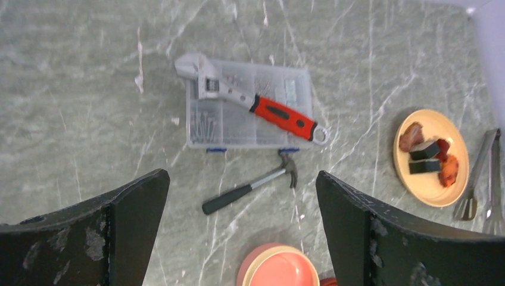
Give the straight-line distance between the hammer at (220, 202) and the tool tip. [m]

~0.248 m.

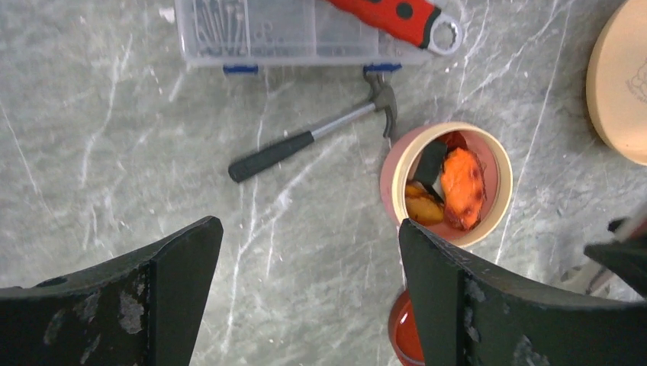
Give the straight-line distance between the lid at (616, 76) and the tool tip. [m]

~0.421 m.

